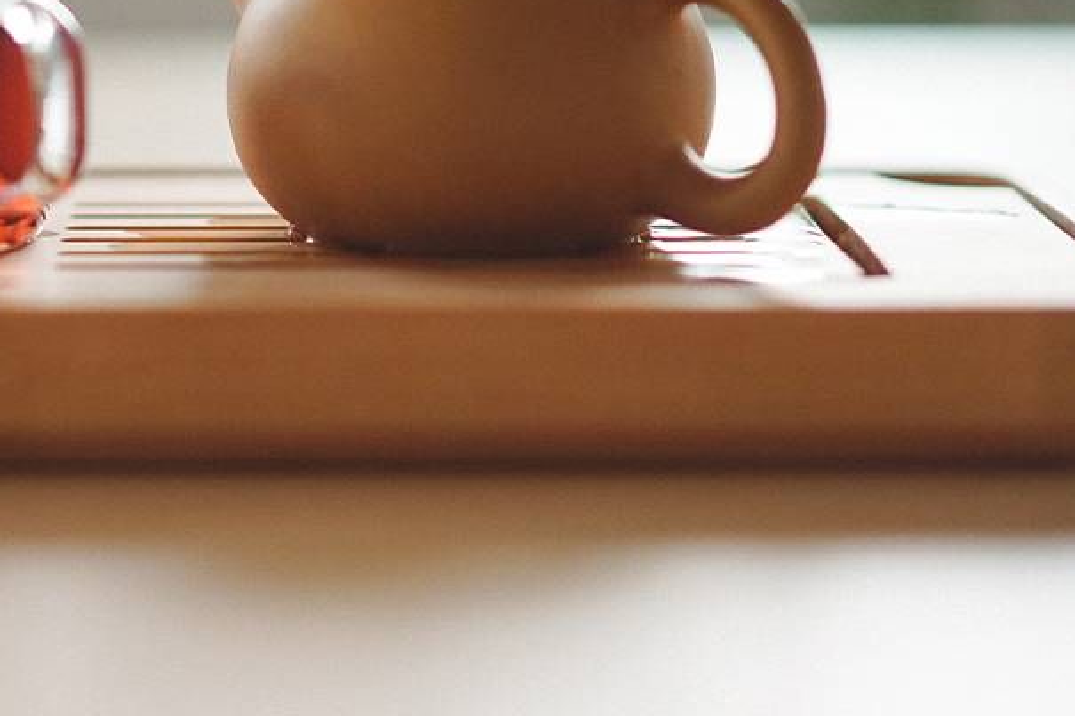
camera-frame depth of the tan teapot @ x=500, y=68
71.8 centimeters.
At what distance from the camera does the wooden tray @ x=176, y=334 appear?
68.2 centimeters.
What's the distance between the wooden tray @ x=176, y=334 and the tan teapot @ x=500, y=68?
8.9 centimeters.
